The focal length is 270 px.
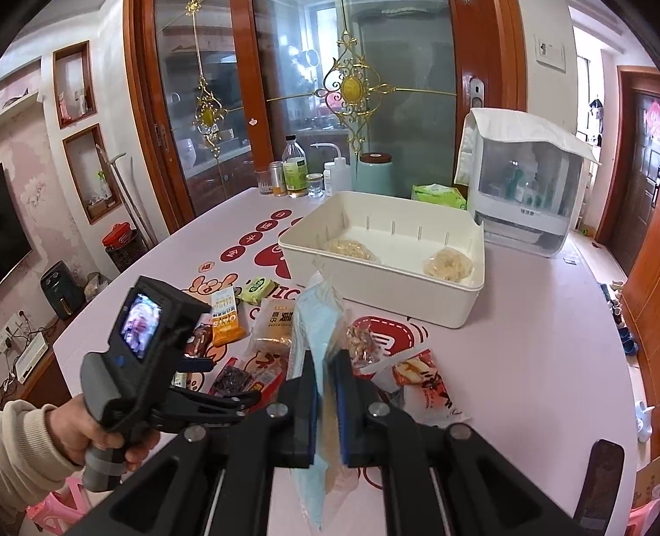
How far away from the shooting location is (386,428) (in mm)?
65

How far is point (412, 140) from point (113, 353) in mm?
780

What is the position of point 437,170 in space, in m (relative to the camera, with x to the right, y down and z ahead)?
(0.307, -0.283, 0.680)

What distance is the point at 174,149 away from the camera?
1.079m

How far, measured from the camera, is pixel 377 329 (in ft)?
1.187

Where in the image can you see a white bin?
[412,293]

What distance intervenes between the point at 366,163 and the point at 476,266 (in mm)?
396

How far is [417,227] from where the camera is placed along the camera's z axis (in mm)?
529

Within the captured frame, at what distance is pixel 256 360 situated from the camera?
32.4 centimetres

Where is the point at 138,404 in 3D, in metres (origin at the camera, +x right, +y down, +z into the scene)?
(-0.134, 0.093, 0.131)

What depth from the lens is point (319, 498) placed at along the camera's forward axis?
92mm

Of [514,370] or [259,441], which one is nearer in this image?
[259,441]

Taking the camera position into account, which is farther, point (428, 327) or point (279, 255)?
point (279, 255)

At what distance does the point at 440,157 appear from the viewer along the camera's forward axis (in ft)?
2.148

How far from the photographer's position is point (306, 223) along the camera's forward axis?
1.571 feet

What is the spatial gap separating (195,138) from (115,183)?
694mm

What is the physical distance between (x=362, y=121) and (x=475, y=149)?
1.136 feet

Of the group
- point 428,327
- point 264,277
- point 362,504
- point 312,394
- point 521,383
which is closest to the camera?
point 312,394

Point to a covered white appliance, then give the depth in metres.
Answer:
[525, 193], 0.424 metres
